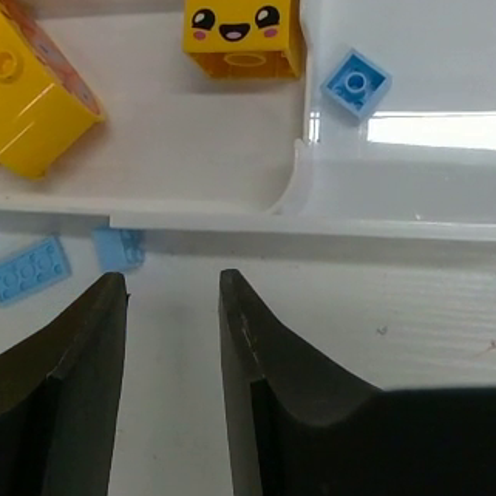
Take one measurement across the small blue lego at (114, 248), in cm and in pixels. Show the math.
Actual size ≈ 1.5 cm
Edges: (96, 248), (141, 248)
Size in pixels = 141 − 96 = 45 px
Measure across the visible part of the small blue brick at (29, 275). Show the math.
Actual size ≈ 1.6 cm
Edges: (19, 253), (37, 290)
Size in pixels = √((37 − 19)² + (290 − 253)²) = 41 px
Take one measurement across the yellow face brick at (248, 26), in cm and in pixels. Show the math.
Actual size ≈ 3.3 cm
Edges: (184, 26), (297, 26)
Size in pixels = 297 − 184 = 113 px
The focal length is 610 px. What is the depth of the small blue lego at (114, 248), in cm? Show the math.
Distance from the camera = focal length × actual size ÷ size in pixels = 610 × 1.5 ÷ 45 = 20.3 cm
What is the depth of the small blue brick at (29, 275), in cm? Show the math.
Distance from the camera = focal length × actual size ÷ size in pixels = 610 × 1.6 ÷ 41 = 23.8 cm
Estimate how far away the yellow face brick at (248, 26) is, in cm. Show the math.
Distance from the camera = focal length × actual size ÷ size in pixels = 610 × 3.3 ÷ 113 = 17.8 cm
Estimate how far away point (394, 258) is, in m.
0.194
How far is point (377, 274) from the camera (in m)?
0.195
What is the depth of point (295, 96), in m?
0.202
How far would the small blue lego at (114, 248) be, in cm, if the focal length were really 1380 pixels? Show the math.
Distance from the camera = focal length × actual size ÷ size in pixels = 1380 × 1.5 ÷ 45 = 46.0 cm
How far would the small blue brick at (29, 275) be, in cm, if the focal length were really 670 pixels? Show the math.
Distance from the camera = focal length × actual size ÷ size in pixels = 670 × 1.6 ÷ 41 = 26.1 cm
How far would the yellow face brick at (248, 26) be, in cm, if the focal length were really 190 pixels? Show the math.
Distance from the camera = focal length × actual size ÷ size in pixels = 190 × 3.3 ÷ 113 = 5.5 cm
